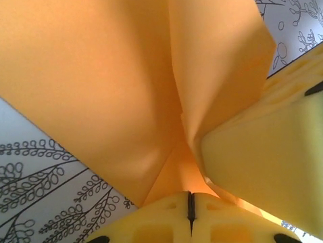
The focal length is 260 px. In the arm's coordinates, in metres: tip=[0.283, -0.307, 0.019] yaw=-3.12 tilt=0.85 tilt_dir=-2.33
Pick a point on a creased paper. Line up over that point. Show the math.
Creased paper: at (101, 46)
Spot straight below the gripper: (191, 205)
Gap right in the image ≈ -0.033 m
Gap up in the image ≈ 0.053 m
Image right, in the arm's axes = (cos(yaw), sin(yaw)) = (cos(-3.12), sin(-3.12)) = (-1.000, -0.022)
Image up, in the arm's axes = (-sin(yaw), cos(yaw)) = (0.022, -1.000)
Move = gap right × image right + gap up × image up = -0.033 × (-1.000, -0.022) + 0.053 × (0.022, -1.000) = (0.034, -0.052) m
Goal = tip + move = (0.283, -0.307) + (0.034, -0.052) = (0.317, -0.359) m
Distance to move = √(0.034² + (-0.052)²) = 0.062 m
Lined up before moving (within 0.02 m)? 0.062 ≥ 0.02, so no
